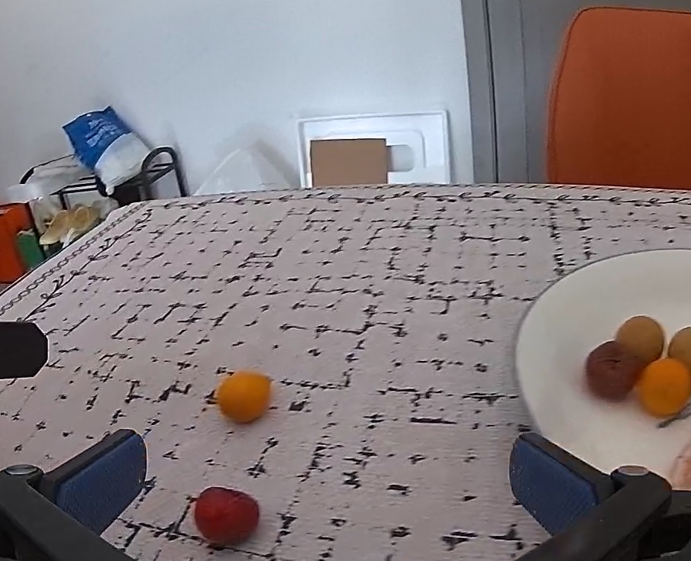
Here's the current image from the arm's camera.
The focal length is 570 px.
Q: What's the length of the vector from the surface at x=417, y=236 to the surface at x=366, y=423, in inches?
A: Roughly 7.3 in in a straight line.
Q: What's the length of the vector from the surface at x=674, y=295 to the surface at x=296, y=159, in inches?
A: Roughly 64.6 in in a straight line.
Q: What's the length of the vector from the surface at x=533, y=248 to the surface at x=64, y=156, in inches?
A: Roughly 83.4 in in a straight line.
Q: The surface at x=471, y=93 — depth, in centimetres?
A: Approximately 157.0 cm.
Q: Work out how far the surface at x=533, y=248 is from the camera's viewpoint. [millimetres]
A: 368 mm, roughly.
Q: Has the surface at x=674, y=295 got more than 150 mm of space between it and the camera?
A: Yes
